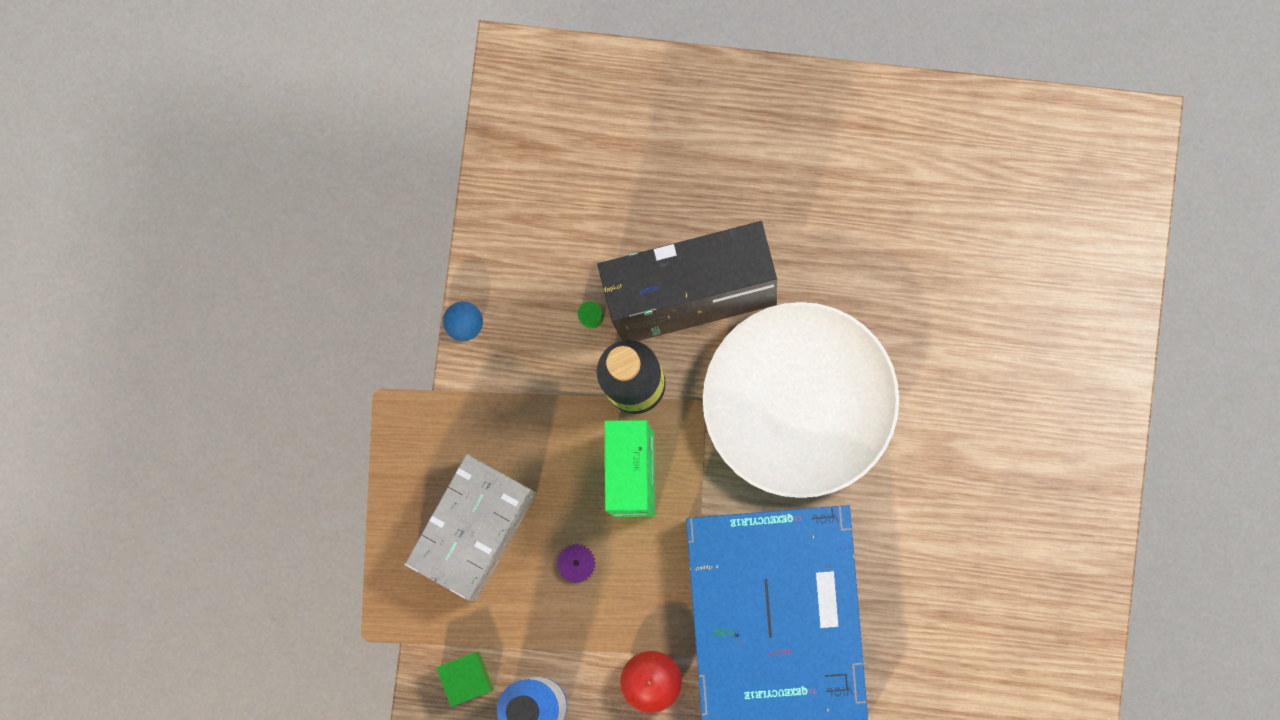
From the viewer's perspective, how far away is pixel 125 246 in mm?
3729

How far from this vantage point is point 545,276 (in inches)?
108.56

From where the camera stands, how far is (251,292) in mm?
3715

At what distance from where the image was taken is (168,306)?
3.719 metres

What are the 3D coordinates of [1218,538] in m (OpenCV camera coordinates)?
(0.758, 0.234, 3.624)

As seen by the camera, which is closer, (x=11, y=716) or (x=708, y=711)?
(x=708, y=711)

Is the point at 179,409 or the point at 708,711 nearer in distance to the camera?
the point at 708,711

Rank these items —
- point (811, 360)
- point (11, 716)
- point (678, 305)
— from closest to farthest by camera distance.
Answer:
point (678, 305) → point (811, 360) → point (11, 716)

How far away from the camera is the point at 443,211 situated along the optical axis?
3.713 m

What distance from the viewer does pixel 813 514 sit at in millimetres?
2660

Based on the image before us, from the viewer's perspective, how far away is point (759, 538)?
266.0 cm

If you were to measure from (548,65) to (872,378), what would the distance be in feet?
1.487

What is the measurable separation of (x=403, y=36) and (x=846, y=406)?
1.237m

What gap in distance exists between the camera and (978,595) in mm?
2708

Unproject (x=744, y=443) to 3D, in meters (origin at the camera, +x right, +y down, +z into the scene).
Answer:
(0.103, 0.082, 2.716)

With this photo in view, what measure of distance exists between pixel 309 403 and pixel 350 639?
0.319m

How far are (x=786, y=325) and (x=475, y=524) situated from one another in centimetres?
36.3
